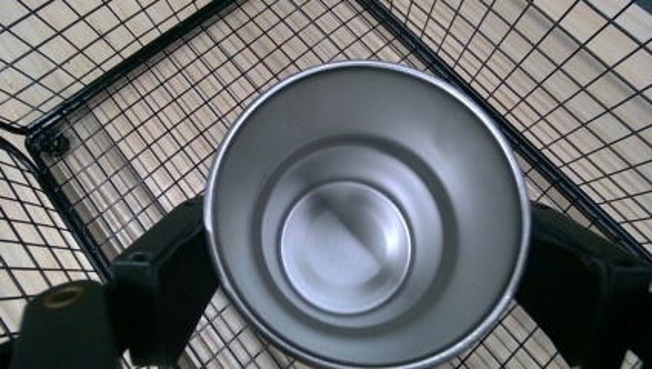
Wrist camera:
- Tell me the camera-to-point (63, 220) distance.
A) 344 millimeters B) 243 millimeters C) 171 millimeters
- C) 171 millimeters
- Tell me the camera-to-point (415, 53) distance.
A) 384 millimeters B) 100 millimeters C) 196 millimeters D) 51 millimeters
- C) 196 millimeters
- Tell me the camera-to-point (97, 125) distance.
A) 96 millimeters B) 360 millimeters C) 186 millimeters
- C) 186 millimeters
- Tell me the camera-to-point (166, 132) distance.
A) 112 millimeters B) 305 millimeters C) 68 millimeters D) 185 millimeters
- D) 185 millimeters
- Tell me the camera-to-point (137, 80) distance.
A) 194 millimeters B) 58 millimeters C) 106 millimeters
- A) 194 millimeters
